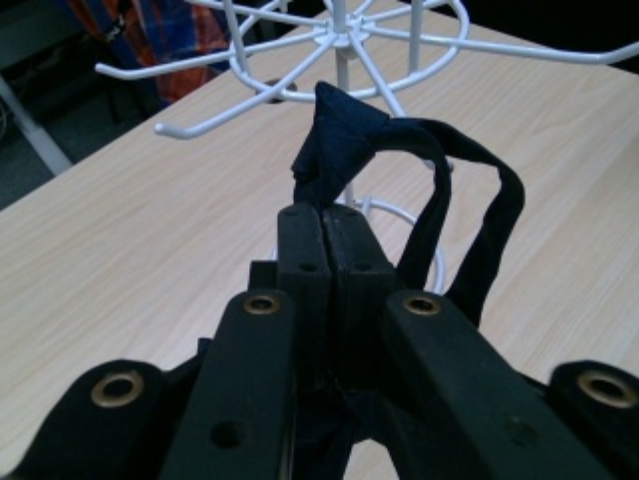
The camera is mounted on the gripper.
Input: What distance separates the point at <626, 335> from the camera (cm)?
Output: 31.0 centimeters.
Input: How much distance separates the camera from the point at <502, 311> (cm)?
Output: 32.5 centimeters.
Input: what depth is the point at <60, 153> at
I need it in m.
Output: 1.340 meters.
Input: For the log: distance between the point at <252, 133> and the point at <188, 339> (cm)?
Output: 23.5 centimeters.
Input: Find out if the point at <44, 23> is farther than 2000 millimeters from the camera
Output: No.
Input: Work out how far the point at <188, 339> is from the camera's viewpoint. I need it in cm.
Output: 32.4 centimeters.
